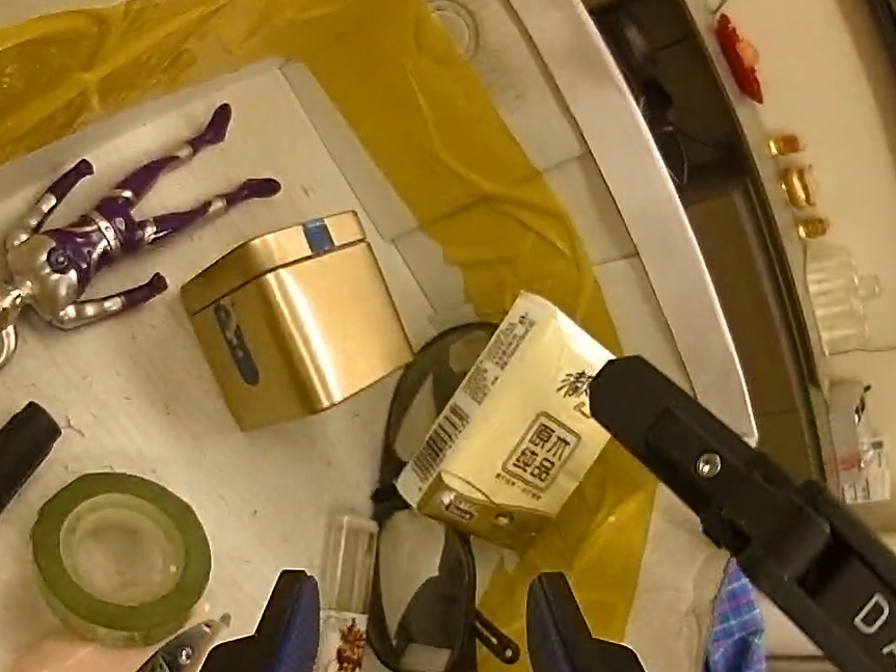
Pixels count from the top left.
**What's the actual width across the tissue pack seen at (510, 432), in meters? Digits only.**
0.076

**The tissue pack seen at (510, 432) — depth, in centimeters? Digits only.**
19.7

